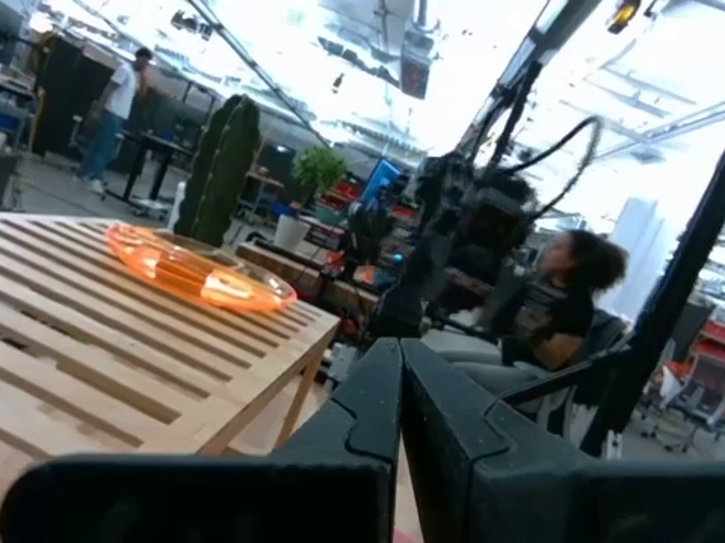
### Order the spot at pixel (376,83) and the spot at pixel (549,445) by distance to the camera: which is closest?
The spot at pixel (549,445).

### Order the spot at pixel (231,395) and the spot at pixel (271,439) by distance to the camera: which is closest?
The spot at pixel (231,395).

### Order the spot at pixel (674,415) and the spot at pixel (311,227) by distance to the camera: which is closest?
The spot at pixel (311,227).

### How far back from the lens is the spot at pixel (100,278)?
About 12.3 inches.

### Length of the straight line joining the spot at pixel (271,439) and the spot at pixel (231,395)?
About 13.2 inches.

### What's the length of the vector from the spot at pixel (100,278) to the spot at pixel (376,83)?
About 188.1 inches.

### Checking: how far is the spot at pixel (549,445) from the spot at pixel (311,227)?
About 85.7 inches.

